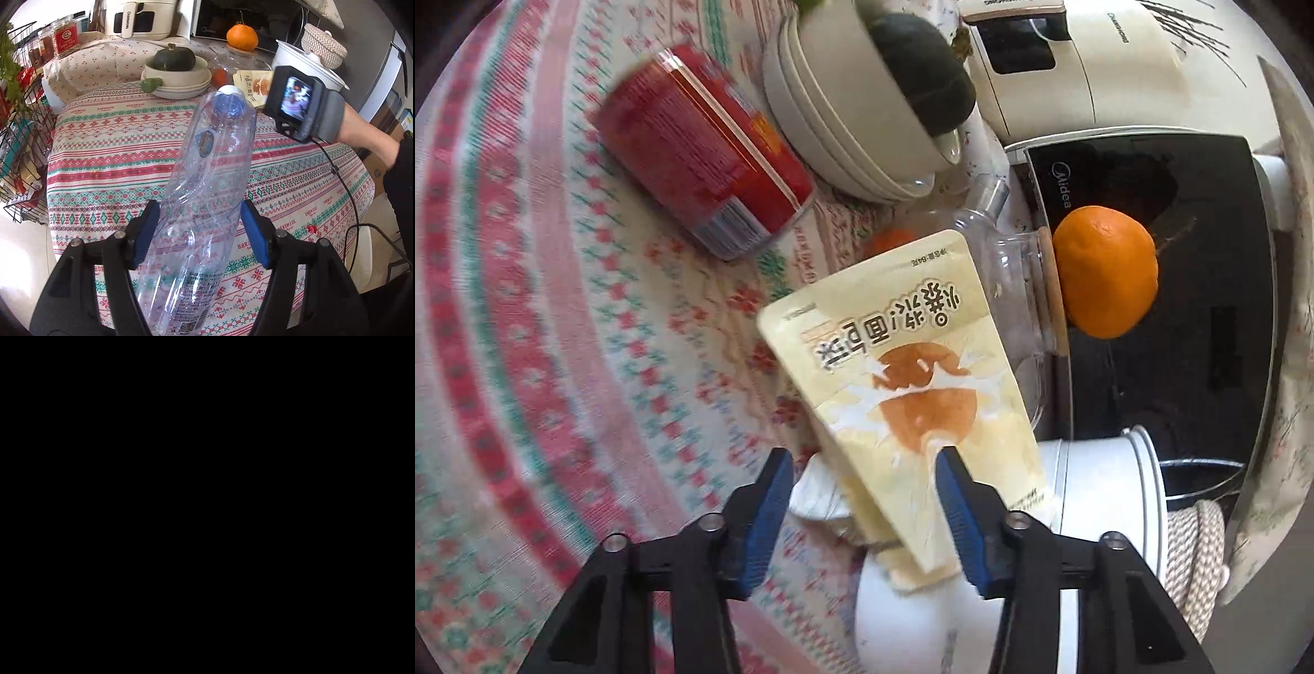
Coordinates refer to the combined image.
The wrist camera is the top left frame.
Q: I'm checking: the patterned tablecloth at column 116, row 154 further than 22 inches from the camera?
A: No
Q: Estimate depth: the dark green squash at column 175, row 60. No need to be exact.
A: About 11 inches
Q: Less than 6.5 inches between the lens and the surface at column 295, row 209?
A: No
